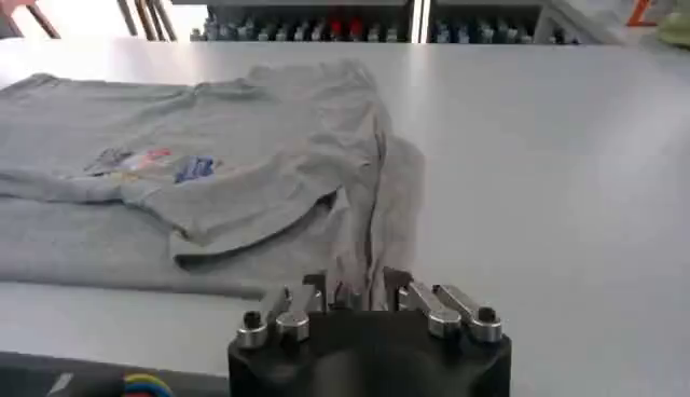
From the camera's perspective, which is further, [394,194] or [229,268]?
[394,194]

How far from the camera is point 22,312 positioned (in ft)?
0.826

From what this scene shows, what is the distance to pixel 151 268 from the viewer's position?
10.82 inches

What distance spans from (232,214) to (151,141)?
0.180 metres

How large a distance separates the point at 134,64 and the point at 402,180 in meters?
0.535

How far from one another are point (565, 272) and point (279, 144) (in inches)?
11.68

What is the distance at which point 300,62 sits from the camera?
1.896ft

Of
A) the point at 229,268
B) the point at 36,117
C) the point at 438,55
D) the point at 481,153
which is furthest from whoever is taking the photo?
the point at 438,55

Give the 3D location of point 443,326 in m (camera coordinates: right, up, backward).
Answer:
(0.035, -0.045, -0.132)

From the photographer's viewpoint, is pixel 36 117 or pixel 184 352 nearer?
pixel 184 352

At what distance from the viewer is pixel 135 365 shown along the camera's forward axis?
0.220m

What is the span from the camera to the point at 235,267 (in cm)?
27.4

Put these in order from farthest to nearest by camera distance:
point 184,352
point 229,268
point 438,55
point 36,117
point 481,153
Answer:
point 438,55 > point 36,117 > point 481,153 > point 229,268 > point 184,352

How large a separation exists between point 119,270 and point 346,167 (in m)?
0.204

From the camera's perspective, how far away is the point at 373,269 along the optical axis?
0.846 ft

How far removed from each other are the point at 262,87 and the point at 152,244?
0.288m

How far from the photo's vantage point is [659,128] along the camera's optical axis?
40.8 centimetres

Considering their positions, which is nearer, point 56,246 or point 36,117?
point 56,246

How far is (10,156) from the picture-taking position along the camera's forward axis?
0.392m

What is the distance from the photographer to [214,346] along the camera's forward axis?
8.99 inches

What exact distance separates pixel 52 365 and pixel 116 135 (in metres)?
0.280

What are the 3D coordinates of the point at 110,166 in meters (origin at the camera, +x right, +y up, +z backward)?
(-0.249, 0.040, -0.369)

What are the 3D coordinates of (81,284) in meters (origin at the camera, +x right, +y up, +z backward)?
(-0.204, -0.060, -0.270)
